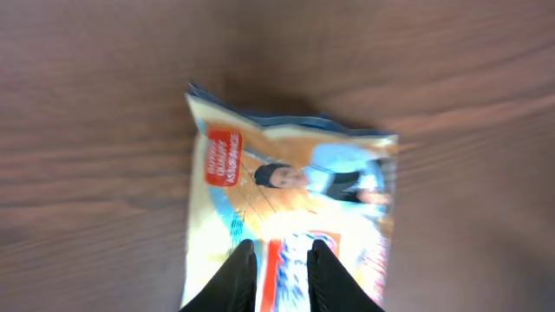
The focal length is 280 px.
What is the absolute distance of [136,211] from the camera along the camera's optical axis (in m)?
0.183

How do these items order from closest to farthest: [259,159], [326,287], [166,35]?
1. [326,287]
2. [259,159]
3. [166,35]

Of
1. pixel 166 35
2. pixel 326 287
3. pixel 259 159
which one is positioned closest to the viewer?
pixel 326 287

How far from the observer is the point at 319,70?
0.681ft

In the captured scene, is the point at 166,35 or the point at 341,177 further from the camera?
the point at 166,35

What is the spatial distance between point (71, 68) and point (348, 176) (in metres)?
0.193

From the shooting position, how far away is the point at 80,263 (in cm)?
17.5

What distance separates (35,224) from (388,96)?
25.4 centimetres

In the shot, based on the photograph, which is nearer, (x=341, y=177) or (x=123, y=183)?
(x=341, y=177)

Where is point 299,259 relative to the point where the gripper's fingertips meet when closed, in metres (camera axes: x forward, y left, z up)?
(0.054, -0.012, -0.021)

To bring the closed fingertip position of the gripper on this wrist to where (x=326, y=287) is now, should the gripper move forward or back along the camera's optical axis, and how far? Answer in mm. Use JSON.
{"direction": "back", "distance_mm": 30}

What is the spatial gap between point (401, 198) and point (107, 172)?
203 millimetres

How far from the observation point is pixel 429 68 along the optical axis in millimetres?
218

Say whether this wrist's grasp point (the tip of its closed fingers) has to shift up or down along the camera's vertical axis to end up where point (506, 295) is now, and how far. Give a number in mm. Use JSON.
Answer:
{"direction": "down", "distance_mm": 69}

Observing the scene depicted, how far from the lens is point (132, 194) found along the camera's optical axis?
183 mm

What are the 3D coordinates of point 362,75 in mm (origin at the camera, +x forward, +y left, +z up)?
(211, -63, 61)

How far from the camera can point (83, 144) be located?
0.183 m

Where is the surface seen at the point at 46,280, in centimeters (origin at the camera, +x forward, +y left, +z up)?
(17.2, 14.4, -7.7)

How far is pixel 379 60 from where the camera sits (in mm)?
214

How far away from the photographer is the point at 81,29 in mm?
191

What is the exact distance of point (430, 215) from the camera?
0.675 feet

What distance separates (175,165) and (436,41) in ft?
0.722

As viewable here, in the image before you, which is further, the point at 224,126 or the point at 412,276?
the point at 412,276

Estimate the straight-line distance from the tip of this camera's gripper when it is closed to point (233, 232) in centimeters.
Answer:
6.0

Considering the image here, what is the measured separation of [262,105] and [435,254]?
6.51 inches

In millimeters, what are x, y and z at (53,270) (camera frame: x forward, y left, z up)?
(173, 141, -71)

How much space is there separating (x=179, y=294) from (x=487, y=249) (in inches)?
8.78
